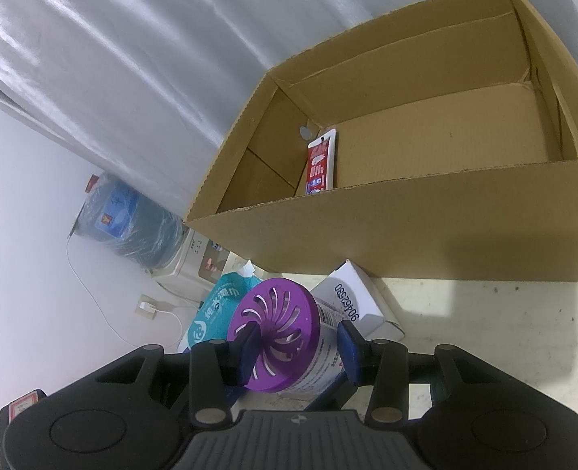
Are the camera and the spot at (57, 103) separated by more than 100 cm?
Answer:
no
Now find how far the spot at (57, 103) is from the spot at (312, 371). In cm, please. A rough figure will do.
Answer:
83 cm
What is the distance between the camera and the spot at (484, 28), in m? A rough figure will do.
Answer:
0.17 m
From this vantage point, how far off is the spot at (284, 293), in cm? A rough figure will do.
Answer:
14 cm
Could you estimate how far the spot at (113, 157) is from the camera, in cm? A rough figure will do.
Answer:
71 cm
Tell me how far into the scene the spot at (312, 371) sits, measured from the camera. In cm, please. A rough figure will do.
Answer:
12 cm
